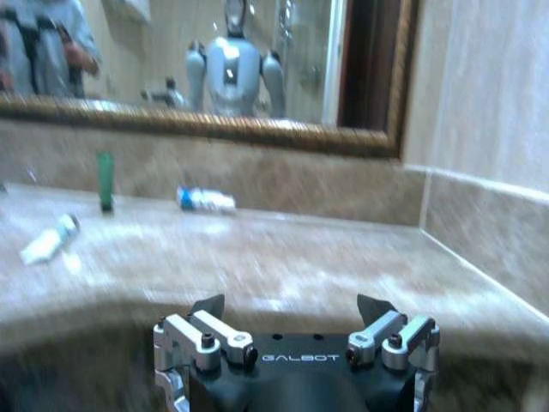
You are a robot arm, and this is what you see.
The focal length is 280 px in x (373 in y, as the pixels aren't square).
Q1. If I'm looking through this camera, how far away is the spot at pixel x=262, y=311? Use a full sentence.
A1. The spot at pixel x=262, y=311 lies at roughly 353 mm from the camera.

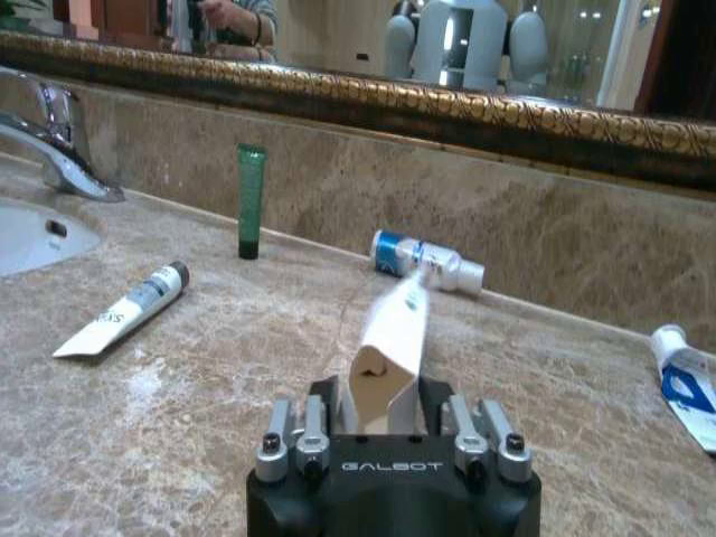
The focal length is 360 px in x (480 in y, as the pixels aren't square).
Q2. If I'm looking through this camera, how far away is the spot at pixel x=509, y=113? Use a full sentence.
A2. The spot at pixel x=509, y=113 lies at roughly 417 mm from the camera.

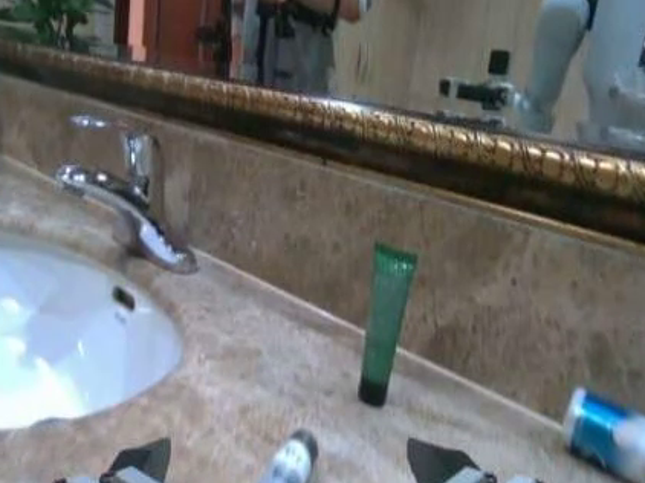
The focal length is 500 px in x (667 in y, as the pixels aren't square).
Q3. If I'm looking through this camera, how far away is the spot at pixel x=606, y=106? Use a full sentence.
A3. The spot at pixel x=606, y=106 lies at roughly 1140 mm from the camera.

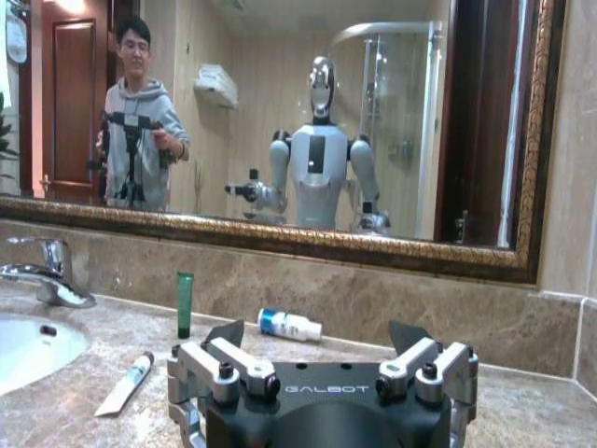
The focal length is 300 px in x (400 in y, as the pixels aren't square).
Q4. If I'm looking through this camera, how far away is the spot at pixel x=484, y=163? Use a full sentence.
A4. The spot at pixel x=484, y=163 lies at roughly 1392 mm from the camera.

